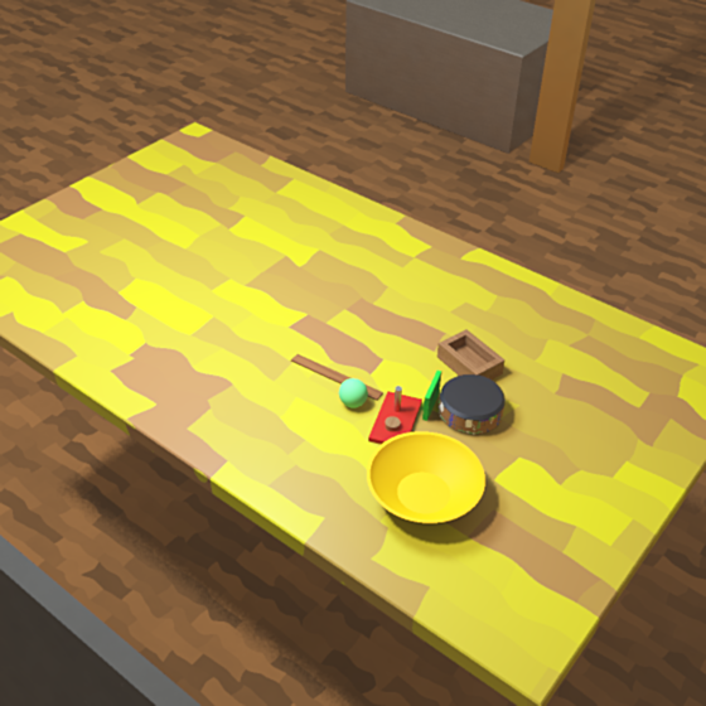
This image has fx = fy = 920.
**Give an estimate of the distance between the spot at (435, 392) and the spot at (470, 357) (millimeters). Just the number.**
106

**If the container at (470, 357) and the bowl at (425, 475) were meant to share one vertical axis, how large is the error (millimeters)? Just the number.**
247

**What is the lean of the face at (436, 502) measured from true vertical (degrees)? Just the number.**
89

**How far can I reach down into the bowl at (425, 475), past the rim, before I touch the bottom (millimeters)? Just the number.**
32

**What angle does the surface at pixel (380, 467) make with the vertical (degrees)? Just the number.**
44

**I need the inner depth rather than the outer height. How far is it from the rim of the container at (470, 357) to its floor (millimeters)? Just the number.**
18

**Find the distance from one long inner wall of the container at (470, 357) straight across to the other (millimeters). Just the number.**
35

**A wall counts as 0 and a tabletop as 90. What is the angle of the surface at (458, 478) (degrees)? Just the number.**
50

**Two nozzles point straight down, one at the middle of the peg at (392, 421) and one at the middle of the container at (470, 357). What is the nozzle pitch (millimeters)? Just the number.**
170

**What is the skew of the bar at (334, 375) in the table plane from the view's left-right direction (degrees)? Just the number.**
33

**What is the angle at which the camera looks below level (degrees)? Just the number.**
42

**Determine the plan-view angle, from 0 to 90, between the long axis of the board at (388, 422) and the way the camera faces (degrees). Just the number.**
17

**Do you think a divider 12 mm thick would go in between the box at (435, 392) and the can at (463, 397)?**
No.

